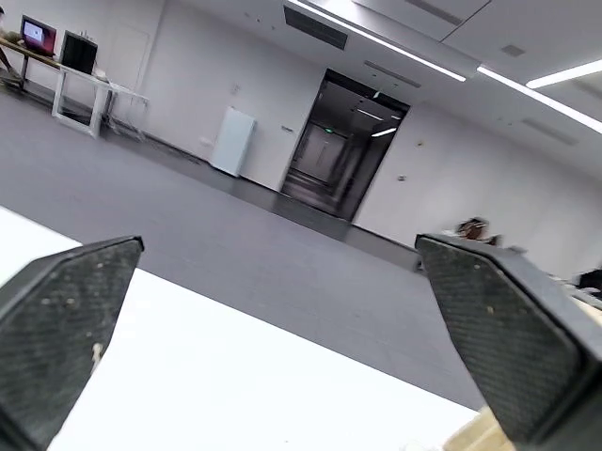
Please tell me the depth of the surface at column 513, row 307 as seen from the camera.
5.8cm.
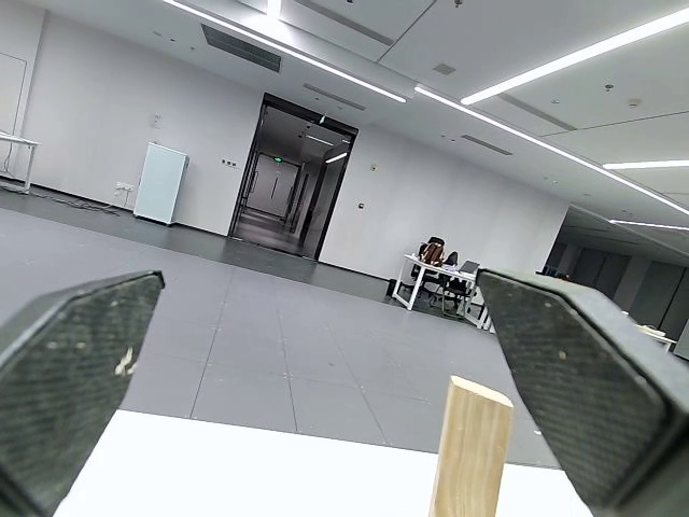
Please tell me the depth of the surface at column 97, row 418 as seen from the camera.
6.7cm.
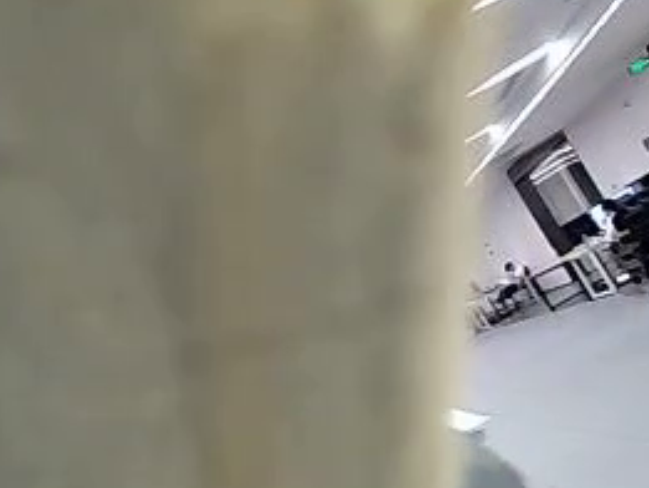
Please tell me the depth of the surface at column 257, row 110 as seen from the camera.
4.9cm.
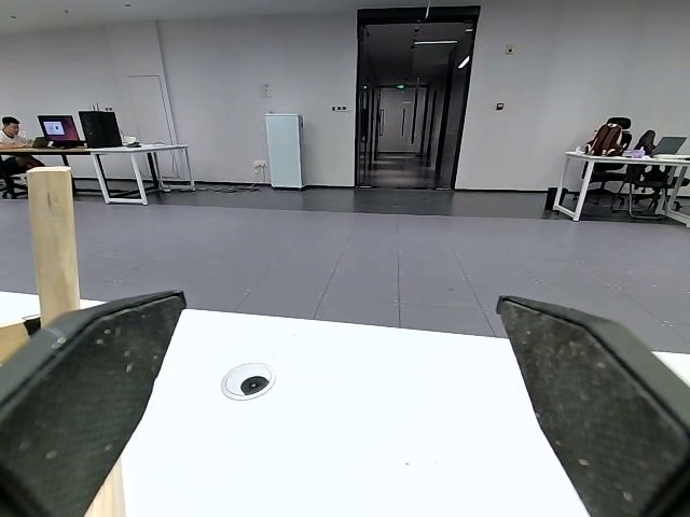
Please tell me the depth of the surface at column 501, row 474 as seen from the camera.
26.8cm.
